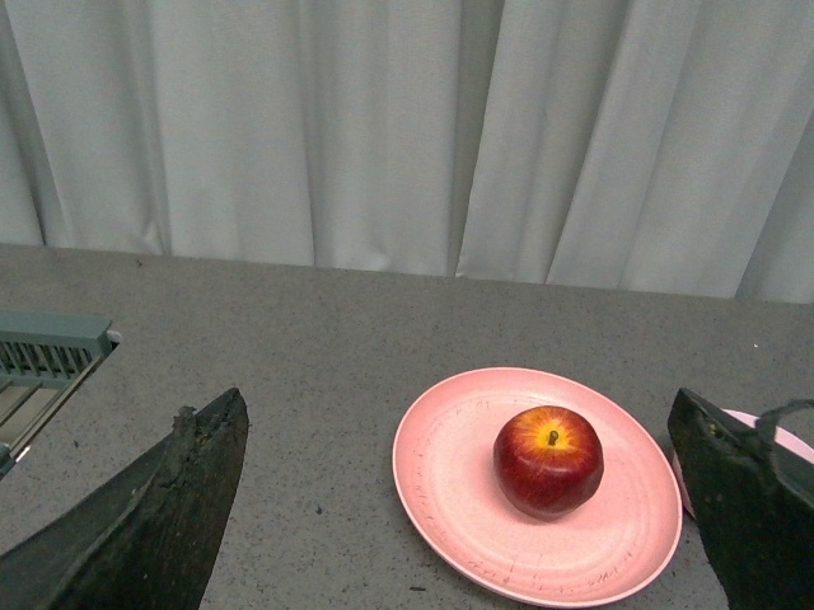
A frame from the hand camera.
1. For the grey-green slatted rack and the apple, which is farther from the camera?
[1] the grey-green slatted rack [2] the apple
[1] the grey-green slatted rack
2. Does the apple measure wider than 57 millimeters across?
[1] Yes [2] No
[1] Yes
